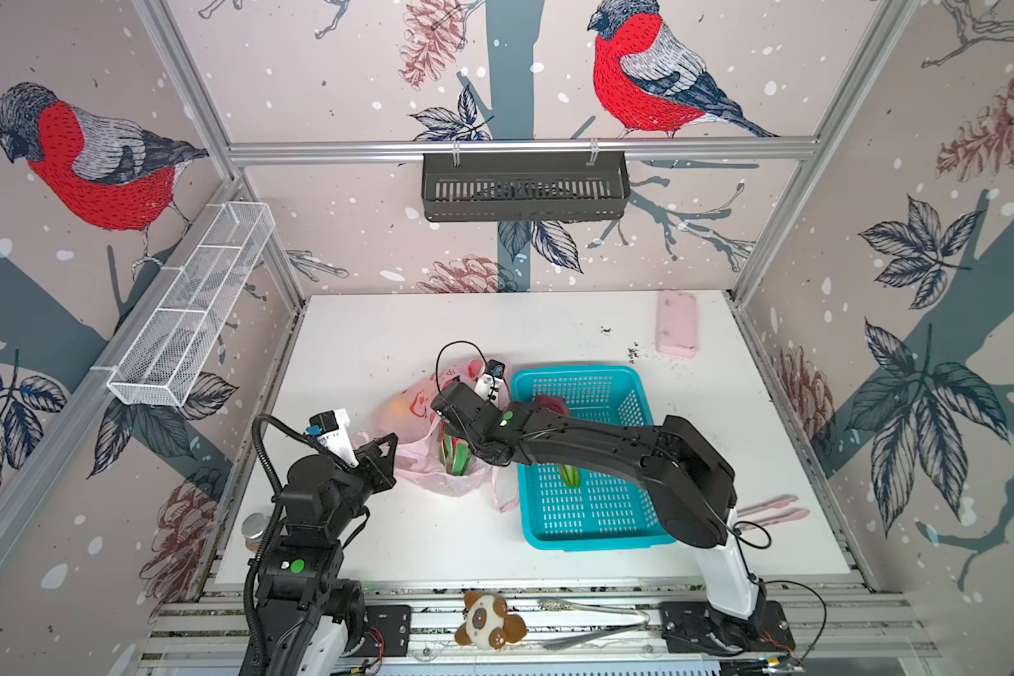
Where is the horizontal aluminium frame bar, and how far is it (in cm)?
(236, 151), 96.3 cm
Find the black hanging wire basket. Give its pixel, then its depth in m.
(494, 186), 1.100 m
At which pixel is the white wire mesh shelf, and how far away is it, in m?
(170, 345), 0.739 m
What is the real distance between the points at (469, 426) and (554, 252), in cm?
66.7
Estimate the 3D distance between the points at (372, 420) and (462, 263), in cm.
48.2
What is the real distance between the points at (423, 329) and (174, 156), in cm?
60.5
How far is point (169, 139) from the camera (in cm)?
82.6
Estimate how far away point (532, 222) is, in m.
1.15
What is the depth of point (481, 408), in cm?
69.4
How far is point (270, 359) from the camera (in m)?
1.19
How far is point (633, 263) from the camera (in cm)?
123.2
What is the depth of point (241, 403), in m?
1.04
